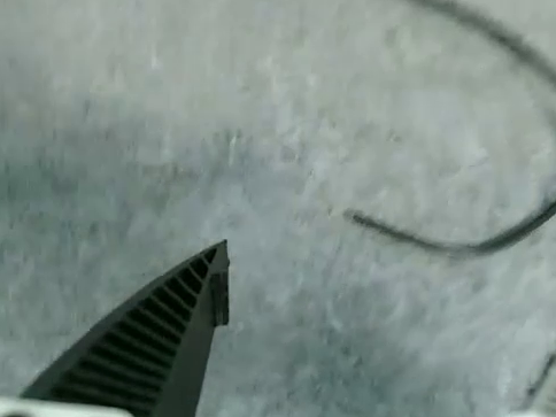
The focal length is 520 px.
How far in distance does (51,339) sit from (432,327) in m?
0.159

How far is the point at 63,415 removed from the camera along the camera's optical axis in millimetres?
73

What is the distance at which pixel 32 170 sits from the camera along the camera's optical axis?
0.234 metres

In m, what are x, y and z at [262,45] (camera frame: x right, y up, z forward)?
(-0.008, 0.081, 0.256)

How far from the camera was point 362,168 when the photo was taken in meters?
0.240

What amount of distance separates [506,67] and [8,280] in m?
0.251

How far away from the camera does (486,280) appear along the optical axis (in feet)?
0.749

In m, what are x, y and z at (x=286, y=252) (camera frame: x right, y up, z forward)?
(0.004, -0.019, 0.228)

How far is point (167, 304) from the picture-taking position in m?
0.106

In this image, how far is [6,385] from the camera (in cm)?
21.0

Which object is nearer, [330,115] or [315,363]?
[315,363]

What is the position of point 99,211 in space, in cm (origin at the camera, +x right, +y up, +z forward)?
(-8.0, -0.2, 23.0)

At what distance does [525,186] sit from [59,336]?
0.213m

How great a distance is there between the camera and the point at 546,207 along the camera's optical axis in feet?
0.779

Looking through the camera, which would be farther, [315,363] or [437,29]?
[437,29]

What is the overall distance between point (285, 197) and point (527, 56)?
5.52 inches

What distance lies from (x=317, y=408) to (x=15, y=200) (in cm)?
15.9

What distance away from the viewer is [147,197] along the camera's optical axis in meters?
0.232

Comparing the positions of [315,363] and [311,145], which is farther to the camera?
[311,145]

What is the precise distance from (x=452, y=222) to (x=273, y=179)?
3.19 inches

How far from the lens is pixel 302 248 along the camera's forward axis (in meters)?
0.229
